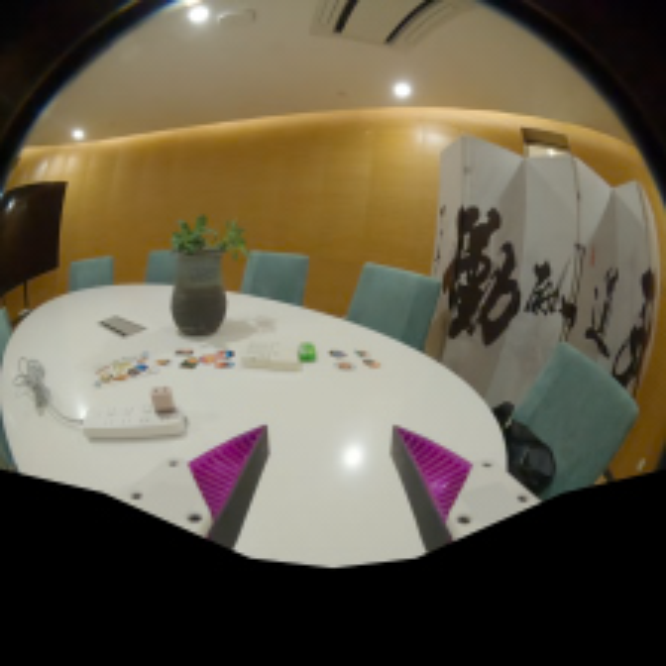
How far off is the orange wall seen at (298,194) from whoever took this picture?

259 centimeters

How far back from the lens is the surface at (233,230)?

79 centimeters

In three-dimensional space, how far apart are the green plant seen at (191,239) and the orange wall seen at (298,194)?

231 centimeters

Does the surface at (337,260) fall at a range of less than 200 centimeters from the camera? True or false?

false

